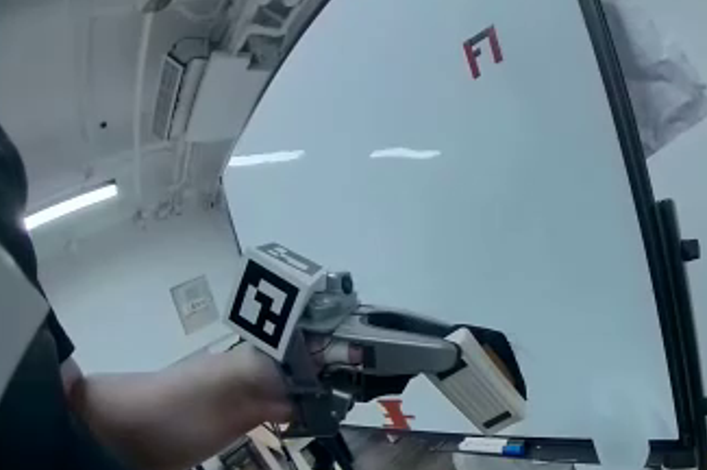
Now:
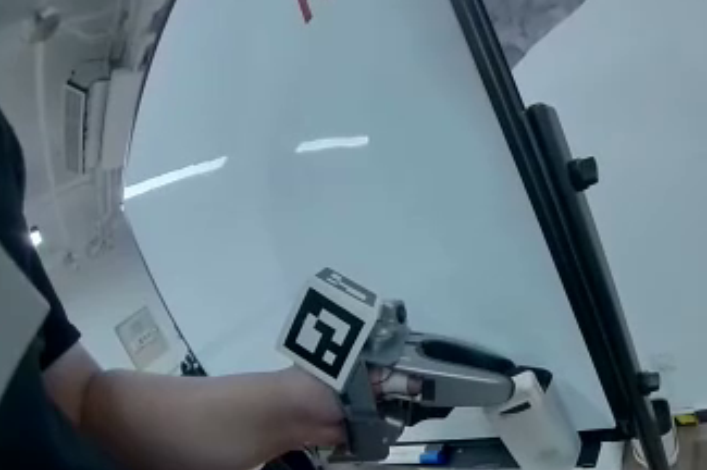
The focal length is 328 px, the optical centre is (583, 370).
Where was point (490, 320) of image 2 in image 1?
[596, 344]
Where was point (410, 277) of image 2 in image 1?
[536, 302]
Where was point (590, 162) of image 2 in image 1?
[694, 243]
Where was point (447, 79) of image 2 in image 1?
[599, 164]
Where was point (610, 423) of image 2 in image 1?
[674, 435]
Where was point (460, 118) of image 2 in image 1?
[605, 195]
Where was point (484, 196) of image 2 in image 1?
[613, 255]
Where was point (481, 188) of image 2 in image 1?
[612, 248]
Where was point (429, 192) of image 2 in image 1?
[569, 243]
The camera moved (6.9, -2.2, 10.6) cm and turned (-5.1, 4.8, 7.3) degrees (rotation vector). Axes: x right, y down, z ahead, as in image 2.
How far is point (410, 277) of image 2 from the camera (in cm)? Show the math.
In image 1: (536, 302)
Lens distortion: too large to triangulate
Depth ≈ 31.6 cm
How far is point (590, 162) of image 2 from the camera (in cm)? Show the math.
In image 1: (694, 243)
Lens distortion: too large to triangulate
Depth ≈ 23.0 cm
